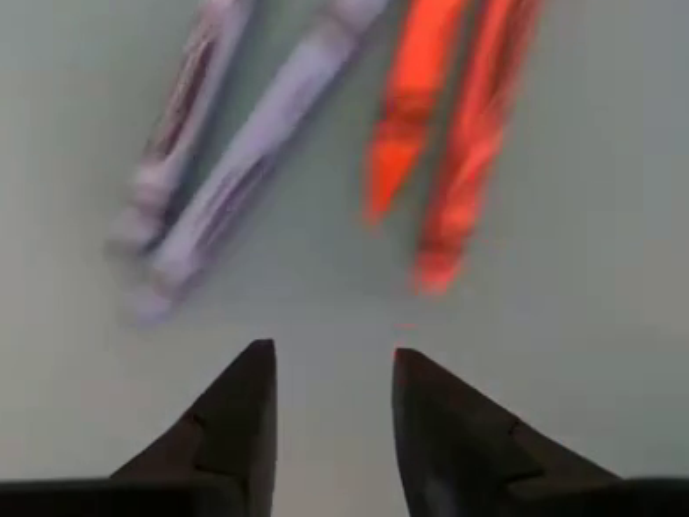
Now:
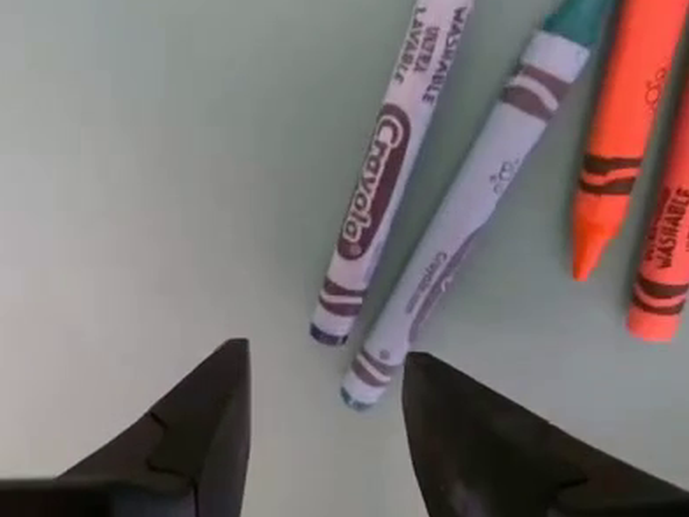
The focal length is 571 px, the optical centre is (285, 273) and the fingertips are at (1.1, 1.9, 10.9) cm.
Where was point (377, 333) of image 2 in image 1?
[173, 245]
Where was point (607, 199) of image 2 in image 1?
[403, 135]
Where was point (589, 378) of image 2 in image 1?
[383, 323]
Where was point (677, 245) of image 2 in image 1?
[463, 190]
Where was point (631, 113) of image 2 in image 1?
[429, 46]
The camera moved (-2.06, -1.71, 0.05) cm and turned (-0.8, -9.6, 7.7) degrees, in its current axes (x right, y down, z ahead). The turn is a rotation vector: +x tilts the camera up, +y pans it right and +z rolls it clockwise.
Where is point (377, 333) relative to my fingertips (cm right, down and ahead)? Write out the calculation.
In image 1: (173, 245)
Lens distortion: small
With the camera's turn undone = (173, 245) rotated by (0.8, 9.6, -7.7) degrees = (267, 246)
Parallax in x = 267 − 377 = -110 px
Pixels from centre = 267 − 285 = -18 px
Depth = (focal length × move right − pixels from centre × move ahead) / parallax = (571 × (-2.06) − (-18) × 0.05) / (-110) = (-1176.26 − (-0.9)) / (-110) = -1175.36 / (-110) = 10.7 cm
Right of the camera = (x − centre x) × depth / focal length = (377 − 285) × 10.7 / 571 = 1.7 cm
Down from the camera = (y − centre y) × depth / focal length = (333 − 273) × 10.7 / 571 = 1.1 cm
Offset = (right, down, depth) − fingertips = (1.7, 1.1, 10.7) − (1.1, 1.9, 10.9) = (0.6, -0.8, -0.2) cm
Between the fingers? yes
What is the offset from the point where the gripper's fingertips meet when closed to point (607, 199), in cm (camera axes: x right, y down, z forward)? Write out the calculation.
In image 1: (403, 135)
Lens distortion: small
With the camera's turn undone = (403, 135) rotated by (0.8, 9.6, -7.7) degrees = (486, 98)
Parallax in x = 486 − 607 = -121 px
Pixels from centre = 486 − 285 = 201 px
Depth = (focal length × move right − pixels from centre × move ahead) / parallax = (571 × (-2.06) − 201 × 0.05) / (-121) = (-1176.26 − 10.05) / (-121) = -1186.31 / (-121) = 9.8 cm
Right of the camera = (x − centre x) × depth / focal length = (607 − 285) × 9.8 / 571 = 5.5 cm
Down from the camera = (y − centre y) × depth / focal length = (199 − 273) × 9.8 / 571 = -1.3 cm
Offset = (right, down, depth) − fingertips = (5.5, -1.3, 9.8) − (1.1, 1.9, 10.9) = (4.4, -3.2, -1.1) cm
Between the fingers? no
